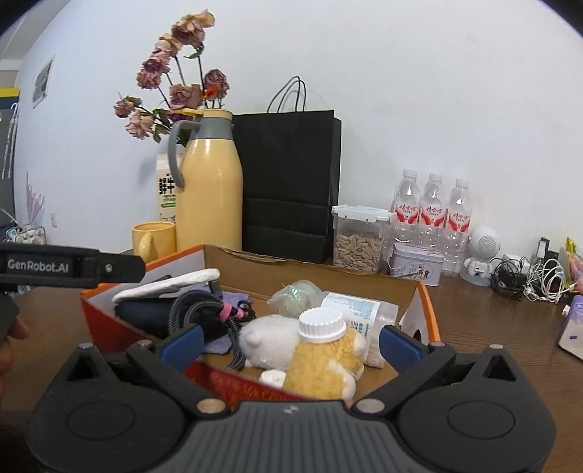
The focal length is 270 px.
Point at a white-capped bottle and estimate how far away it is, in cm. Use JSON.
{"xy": [454, 240], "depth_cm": 52.4}
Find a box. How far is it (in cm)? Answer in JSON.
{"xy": [250, 273], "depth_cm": 39.5}
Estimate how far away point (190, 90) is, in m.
0.463
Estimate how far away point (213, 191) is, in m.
0.470
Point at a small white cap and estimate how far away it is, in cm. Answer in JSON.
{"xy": [320, 324], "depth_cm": 21.2}
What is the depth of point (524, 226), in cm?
49.0
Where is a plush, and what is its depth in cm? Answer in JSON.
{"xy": [268, 340], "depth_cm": 23.0}
